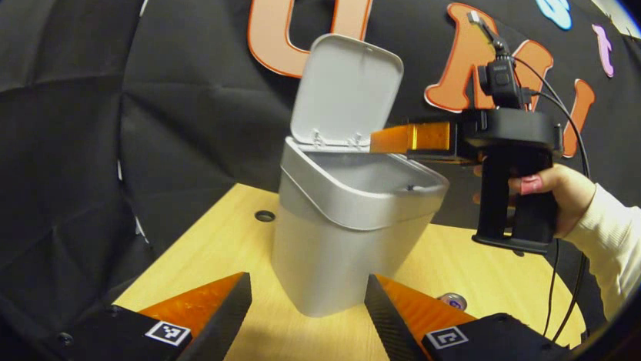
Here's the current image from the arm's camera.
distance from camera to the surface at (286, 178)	0.362 meters
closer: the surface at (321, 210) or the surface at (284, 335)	The surface at (321, 210)
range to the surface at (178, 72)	0.464 meters
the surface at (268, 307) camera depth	0.385 meters
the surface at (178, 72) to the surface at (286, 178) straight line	0.417 meters
